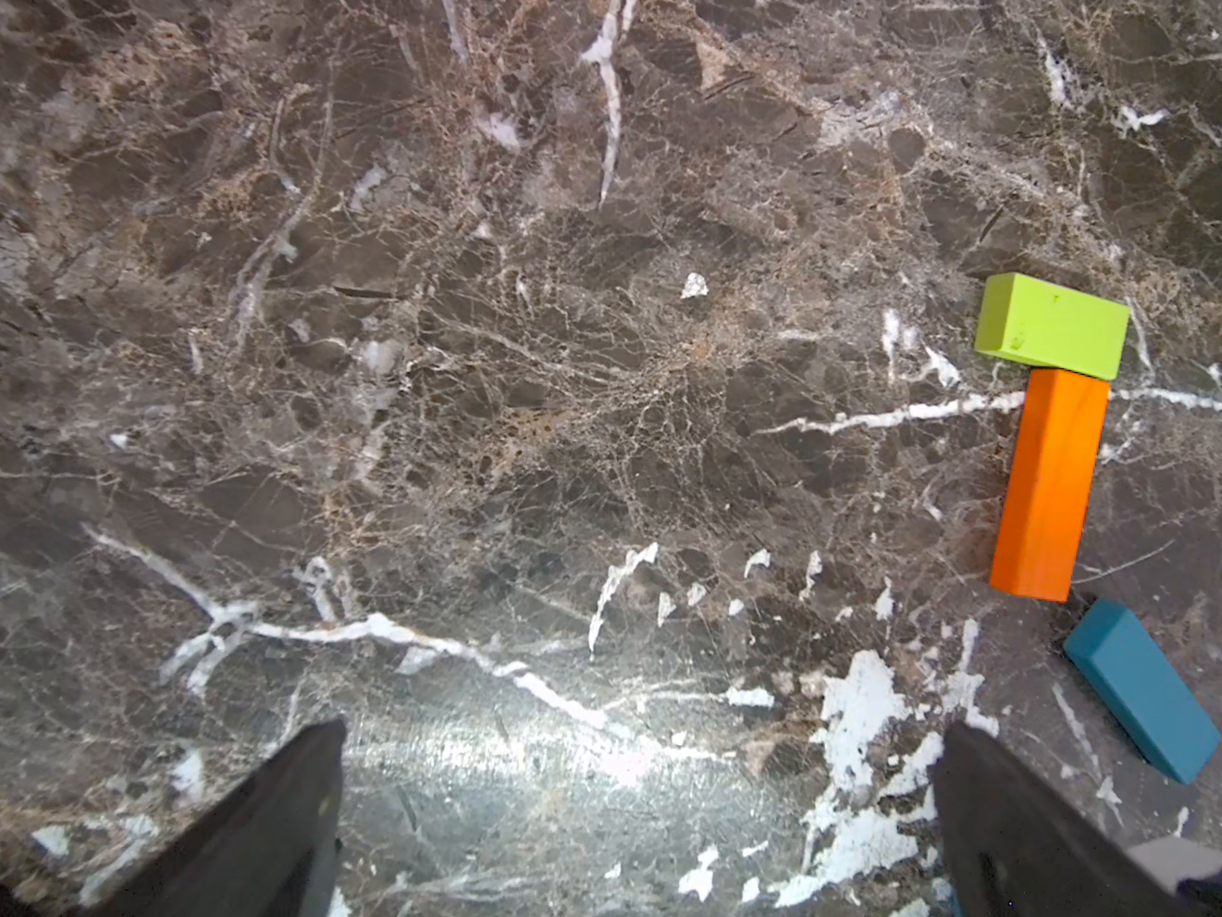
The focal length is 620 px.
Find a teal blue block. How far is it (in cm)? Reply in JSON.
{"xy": [1108, 648], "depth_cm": 27.1}
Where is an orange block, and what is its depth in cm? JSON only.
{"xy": [1065, 397], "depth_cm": 25.6}
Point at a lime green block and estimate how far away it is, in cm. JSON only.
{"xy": [1053, 328], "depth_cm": 25.3}
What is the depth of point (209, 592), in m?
0.196
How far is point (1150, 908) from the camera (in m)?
0.064
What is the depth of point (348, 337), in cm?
20.0
